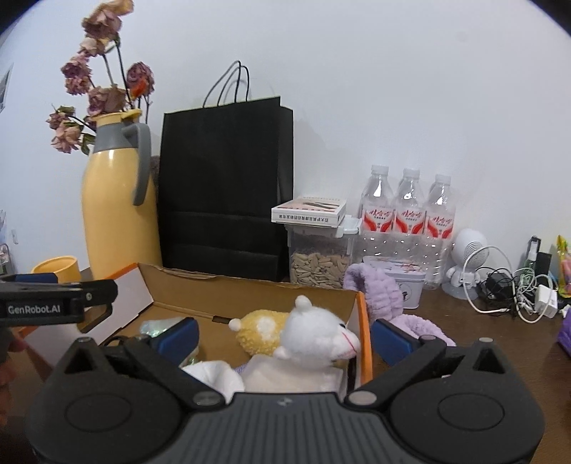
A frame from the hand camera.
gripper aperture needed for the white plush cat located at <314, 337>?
6.1 cm
